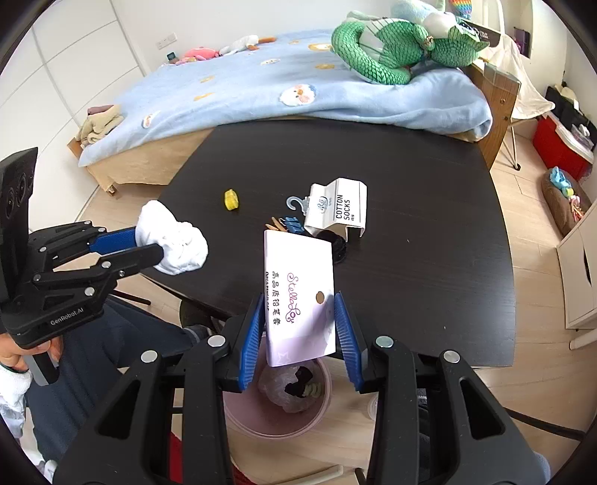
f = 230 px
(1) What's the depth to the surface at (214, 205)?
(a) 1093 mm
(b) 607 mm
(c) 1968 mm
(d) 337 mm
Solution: (d)
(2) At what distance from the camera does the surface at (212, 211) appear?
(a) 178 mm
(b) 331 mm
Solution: (b)
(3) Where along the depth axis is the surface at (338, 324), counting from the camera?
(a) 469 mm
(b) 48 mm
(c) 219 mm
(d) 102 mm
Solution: (d)
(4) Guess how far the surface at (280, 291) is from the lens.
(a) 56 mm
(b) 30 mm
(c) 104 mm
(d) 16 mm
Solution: (c)
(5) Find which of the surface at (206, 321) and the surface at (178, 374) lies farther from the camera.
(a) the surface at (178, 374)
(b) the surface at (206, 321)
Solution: (b)
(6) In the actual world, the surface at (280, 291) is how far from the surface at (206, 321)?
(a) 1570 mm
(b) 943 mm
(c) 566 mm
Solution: (c)
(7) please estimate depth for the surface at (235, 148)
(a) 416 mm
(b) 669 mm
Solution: (a)
